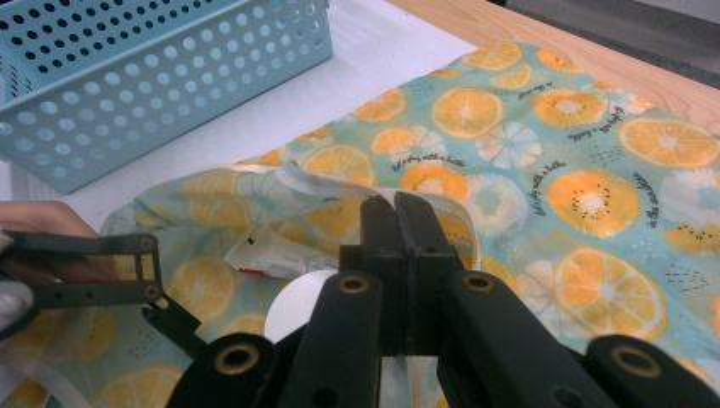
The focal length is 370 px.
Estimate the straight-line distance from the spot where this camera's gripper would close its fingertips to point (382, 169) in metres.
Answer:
0.153

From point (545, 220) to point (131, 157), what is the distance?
318mm

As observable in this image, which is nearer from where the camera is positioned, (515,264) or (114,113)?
(515,264)

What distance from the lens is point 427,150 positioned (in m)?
0.266

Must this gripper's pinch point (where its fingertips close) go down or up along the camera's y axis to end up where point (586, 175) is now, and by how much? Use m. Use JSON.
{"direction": "up", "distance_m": 0.024}

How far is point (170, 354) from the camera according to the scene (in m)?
0.204

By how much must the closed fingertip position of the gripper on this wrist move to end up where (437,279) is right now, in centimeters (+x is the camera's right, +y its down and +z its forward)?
(0.8, 1.0, -3.4)

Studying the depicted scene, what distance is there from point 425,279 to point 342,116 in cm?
24.8

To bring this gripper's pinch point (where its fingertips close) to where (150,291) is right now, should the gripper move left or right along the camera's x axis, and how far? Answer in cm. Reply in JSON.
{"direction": "left", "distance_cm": 10.9}

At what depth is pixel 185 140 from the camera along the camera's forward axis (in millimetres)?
319

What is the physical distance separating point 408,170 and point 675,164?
0.516 ft

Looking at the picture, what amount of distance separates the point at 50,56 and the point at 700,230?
0.570 metres

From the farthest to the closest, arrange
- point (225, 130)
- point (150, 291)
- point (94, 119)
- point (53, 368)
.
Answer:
1. point (225, 130)
2. point (94, 119)
3. point (53, 368)
4. point (150, 291)

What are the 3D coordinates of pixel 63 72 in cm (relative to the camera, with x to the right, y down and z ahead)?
(-32.4, -14.3, 40.1)

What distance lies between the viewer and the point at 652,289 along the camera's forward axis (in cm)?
18.7

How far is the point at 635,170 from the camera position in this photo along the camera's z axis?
22.0 cm

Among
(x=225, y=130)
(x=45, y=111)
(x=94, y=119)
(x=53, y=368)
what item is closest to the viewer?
(x=53, y=368)

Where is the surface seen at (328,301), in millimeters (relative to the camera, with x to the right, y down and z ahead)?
(-6, 18, 66)

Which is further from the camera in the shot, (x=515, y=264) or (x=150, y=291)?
(x=515, y=264)

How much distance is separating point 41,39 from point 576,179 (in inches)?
20.05

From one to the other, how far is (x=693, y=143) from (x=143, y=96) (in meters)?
0.374

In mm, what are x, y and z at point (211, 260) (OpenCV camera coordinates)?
(-95, 37, 237)

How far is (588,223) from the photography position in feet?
0.700

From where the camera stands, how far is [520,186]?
0.777ft

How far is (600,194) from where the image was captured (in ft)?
0.728

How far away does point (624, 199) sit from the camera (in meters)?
0.217

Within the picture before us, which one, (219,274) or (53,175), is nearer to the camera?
(219,274)
